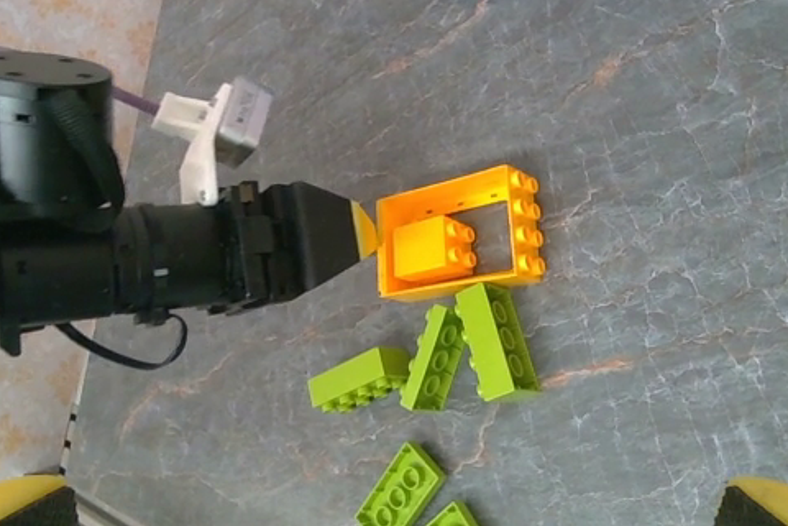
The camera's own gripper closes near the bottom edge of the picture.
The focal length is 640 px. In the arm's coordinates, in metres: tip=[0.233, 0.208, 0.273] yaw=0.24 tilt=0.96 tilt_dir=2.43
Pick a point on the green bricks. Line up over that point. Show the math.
Green bricks: pixel (435, 352)
Spot straight below the gripper: (764, 464)
Gap right in the picture ≈ -0.161 m
Gap up in the picture ≈ 0.062 m
Picture right, in the arm's axes = (cos(yaw), sin(yaw)) = (cos(0.24), sin(0.24)) = (0.971, 0.238)
Picture up, in the arm's axes = (-sin(yaw), cos(yaw)) = (-0.238, 0.971)
Move = gap right * picture right + gap up * picture up = -0.161 * (0.971, 0.238) + 0.062 * (-0.238, 0.971) = (-0.171, 0.022) m
Target = tip + move = (0.233, 0.208) + (-0.171, 0.022) = (0.062, 0.230) m
Length of the move = sqrt((-0.171)^2 + 0.022^2) = 0.172 m
Already lined up (within 0.02 m)? 0.172 >= 0.02, so no
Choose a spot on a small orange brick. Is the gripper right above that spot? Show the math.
Small orange brick: pixel (432, 250)
Spot straight below the gripper: (764, 464)
Gap right in the picture ≈ -0.155 m
Gap up in the picture ≈ 0.121 m
Picture right, in the arm's axes = (cos(yaw), sin(yaw)) = (cos(0.24), sin(0.24)) = (0.971, 0.238)
Picture up, in the arm's axes = (-sin(yaw), cos(yaw)) = (-0.238, 0.971)
Move = gap right * picture right + gap up * picture up = -0.155 * (0.971, 0.238) + 0.121 * (-0.238, 0.971) = (-0.179, 0.081) m
Target = tip + move = (0.233, 0.208) + (-0.179, 0.081) = (0.054, 0.289) m
Length of the move = sqrt((-0.179)^2 + 0.081^2) = 0.196 m
Lined up (within 0.02 m)? 0.196 >= 0.02, so no
